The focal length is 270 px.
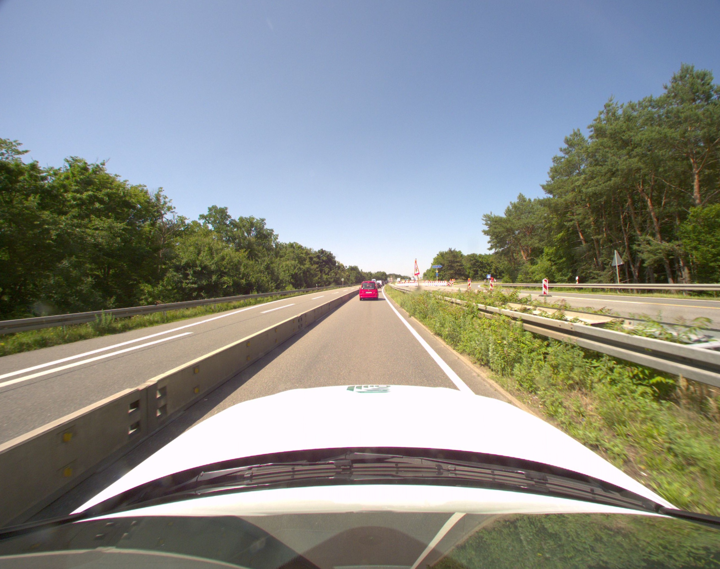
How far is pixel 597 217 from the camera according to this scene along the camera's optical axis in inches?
1164

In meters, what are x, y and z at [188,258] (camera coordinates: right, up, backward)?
(-13.40, 1.83, -20.41)

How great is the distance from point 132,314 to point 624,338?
13.7 metres

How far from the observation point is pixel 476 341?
4.69m

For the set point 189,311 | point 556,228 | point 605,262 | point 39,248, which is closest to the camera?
point 189,311

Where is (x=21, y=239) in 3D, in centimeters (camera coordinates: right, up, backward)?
(-1949, 241, -1530)

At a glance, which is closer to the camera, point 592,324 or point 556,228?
point 592,324

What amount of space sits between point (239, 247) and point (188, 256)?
32.6 metres

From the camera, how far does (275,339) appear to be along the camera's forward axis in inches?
250

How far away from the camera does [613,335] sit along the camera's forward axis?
3.00 metres

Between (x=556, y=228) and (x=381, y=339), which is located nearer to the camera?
(x=381, y=339)

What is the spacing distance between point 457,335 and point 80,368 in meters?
7.37

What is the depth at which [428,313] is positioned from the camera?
369 inches

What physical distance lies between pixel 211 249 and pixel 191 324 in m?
16.2

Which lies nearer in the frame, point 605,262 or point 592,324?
point 592,324

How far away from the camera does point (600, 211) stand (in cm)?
2464

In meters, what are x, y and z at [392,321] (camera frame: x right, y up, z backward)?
(1.06, -1.47, -10.50)

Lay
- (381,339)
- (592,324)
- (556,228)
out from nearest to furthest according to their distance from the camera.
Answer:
(592,324), (381,339), (556,228)

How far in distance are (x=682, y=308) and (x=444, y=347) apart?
1025 cm

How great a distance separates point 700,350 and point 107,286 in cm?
3067

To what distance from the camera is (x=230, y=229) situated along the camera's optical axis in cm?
4595

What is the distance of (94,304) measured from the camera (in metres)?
15.4

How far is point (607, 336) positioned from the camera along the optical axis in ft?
10.2
